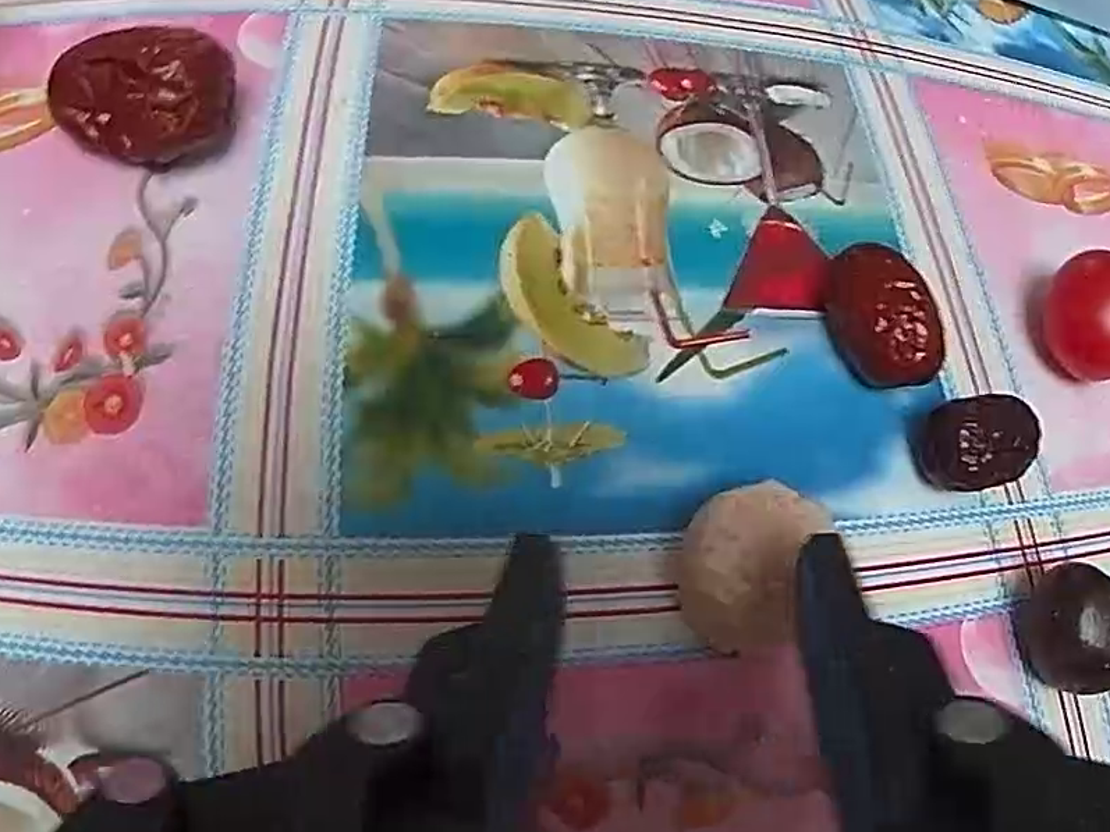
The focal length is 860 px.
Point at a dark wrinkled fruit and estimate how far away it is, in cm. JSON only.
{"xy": [978, 443], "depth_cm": 15.6}
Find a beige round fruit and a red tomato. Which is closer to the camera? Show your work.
Beige round fruit: at (751, 571), depth ≈ 13.2 cm
Red tomato: at (1102, 315), depth ≈ 17.9 cm
Compare the depths: 13.2 < 17.9
Closer: beige round fruit
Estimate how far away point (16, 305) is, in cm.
12.9
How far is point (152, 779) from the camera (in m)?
0.062
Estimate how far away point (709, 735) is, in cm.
12.9
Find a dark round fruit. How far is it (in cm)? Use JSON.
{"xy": [1082, 624], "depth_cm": 13.9}
